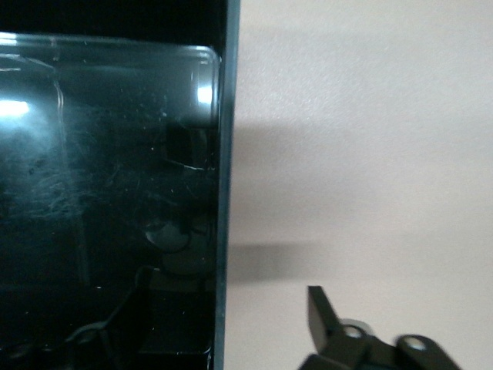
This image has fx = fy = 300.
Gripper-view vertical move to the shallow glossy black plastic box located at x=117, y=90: up
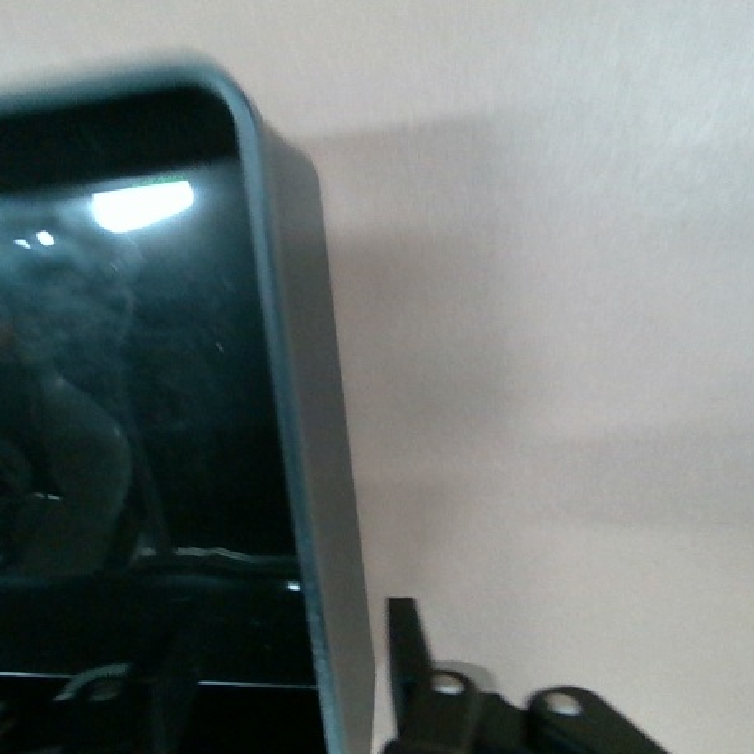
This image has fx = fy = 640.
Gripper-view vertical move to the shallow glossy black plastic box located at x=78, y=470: up
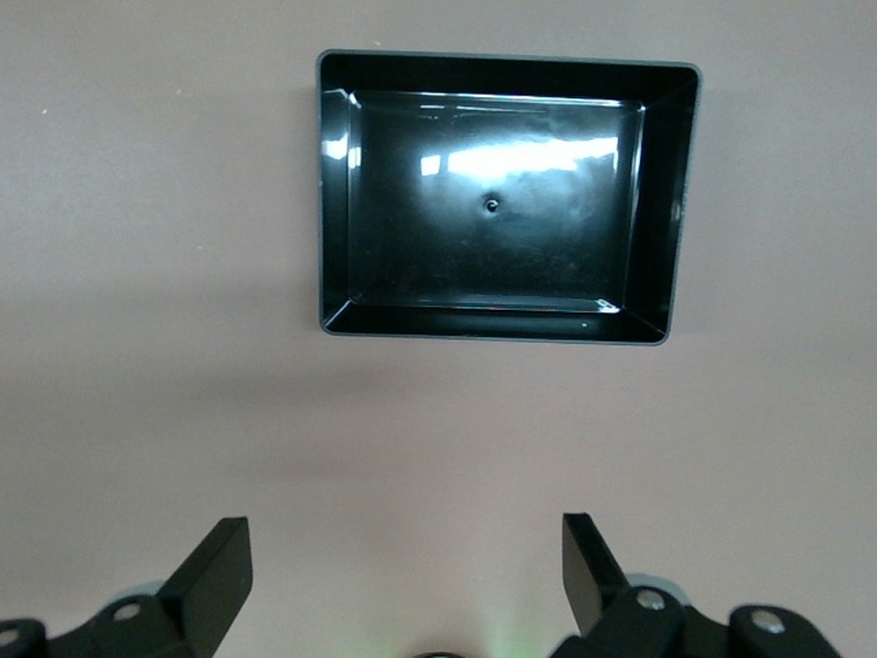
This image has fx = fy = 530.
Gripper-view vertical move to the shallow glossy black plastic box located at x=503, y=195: up
